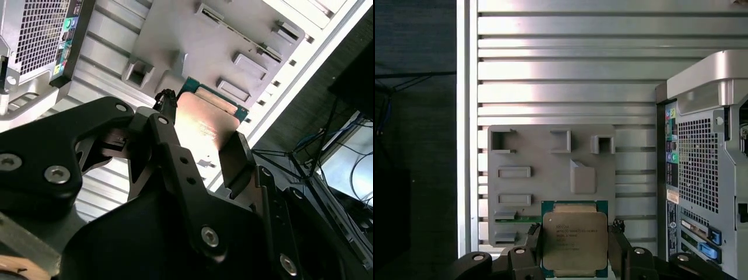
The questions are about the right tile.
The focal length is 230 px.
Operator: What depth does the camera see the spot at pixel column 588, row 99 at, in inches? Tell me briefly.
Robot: 15.8 inches, roughly.
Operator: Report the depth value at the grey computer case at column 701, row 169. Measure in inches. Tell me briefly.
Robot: Looks like 11.4 inches.
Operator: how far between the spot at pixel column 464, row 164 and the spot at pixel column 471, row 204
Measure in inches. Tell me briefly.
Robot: Close to 2.7 inches.
